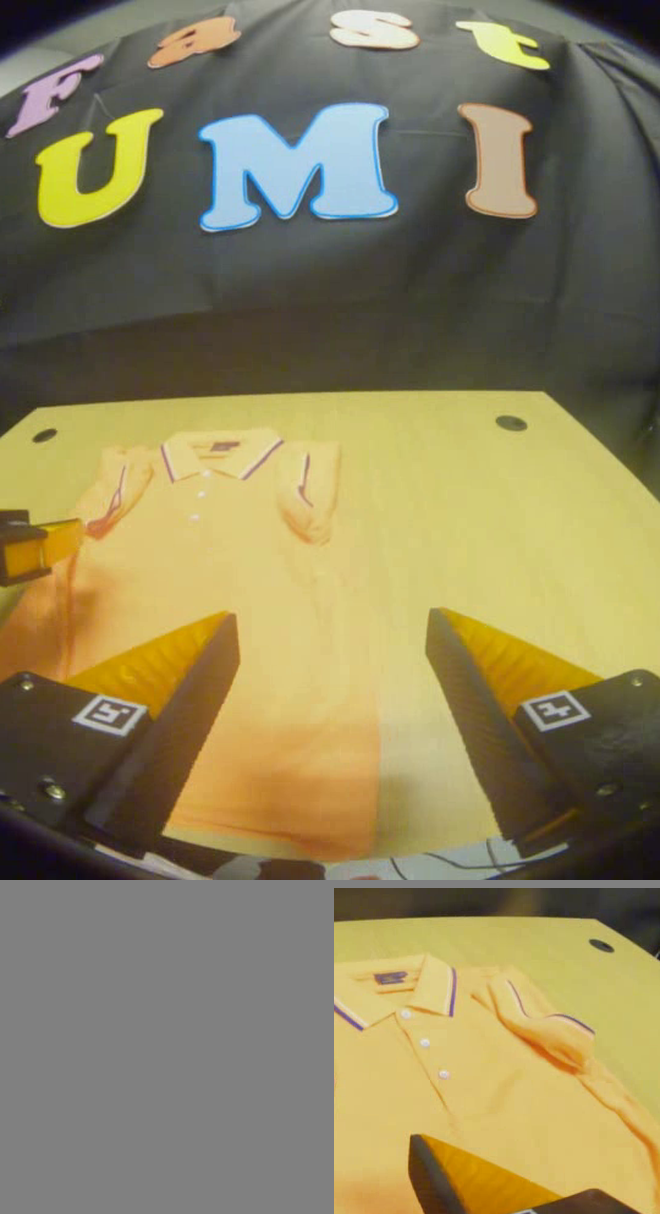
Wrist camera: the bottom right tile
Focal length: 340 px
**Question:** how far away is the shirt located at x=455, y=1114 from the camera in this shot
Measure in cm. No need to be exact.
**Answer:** 27

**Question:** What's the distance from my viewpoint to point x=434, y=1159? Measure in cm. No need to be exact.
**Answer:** 14

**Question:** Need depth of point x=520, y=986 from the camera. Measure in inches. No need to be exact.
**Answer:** 16

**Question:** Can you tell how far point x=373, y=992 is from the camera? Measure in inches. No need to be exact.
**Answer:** 14

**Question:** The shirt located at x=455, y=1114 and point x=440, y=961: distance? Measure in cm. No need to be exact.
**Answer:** 24

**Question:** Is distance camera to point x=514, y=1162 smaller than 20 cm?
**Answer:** No.

